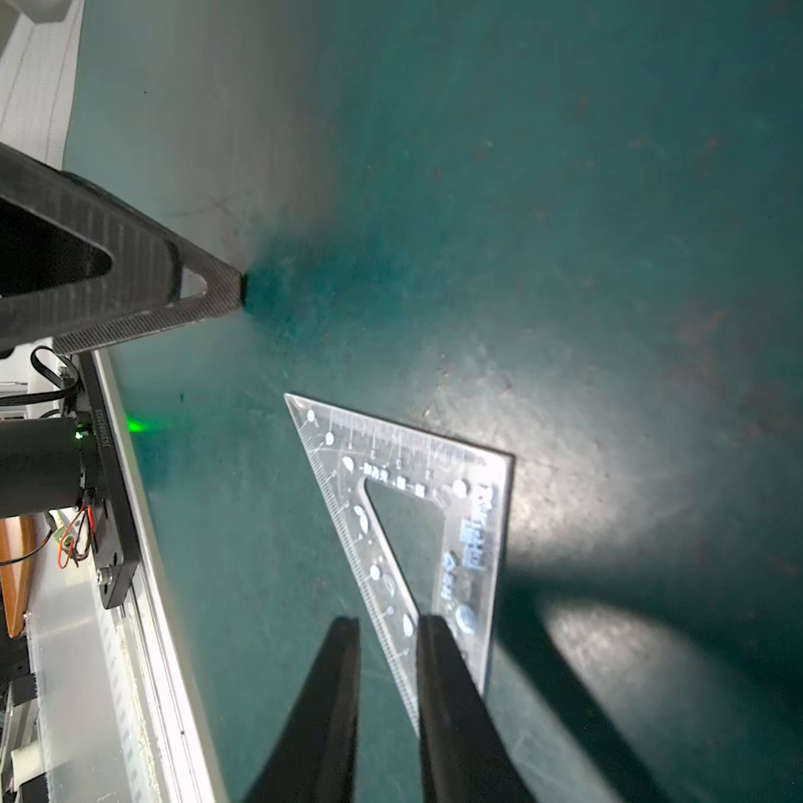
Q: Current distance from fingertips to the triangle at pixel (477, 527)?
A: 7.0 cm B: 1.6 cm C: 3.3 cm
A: C
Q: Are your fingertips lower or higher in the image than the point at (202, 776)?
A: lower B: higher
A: B
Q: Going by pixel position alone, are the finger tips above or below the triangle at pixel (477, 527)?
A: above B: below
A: B
